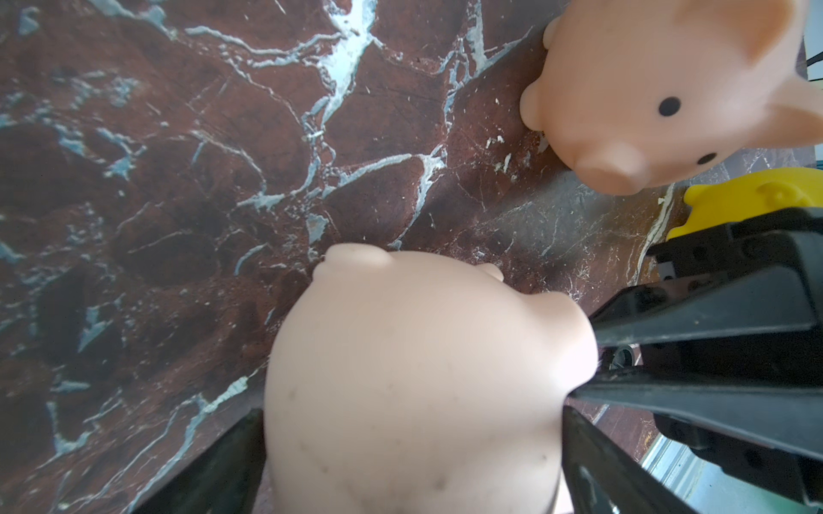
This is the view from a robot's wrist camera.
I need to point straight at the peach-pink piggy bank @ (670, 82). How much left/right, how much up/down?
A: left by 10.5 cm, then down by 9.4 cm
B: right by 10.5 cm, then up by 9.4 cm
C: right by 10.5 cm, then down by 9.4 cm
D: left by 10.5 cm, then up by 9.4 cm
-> B
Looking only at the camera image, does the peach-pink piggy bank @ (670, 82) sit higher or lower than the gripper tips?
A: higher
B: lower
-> A
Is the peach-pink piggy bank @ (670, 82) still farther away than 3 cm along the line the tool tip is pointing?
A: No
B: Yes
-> B
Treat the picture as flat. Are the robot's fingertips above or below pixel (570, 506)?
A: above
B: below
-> A
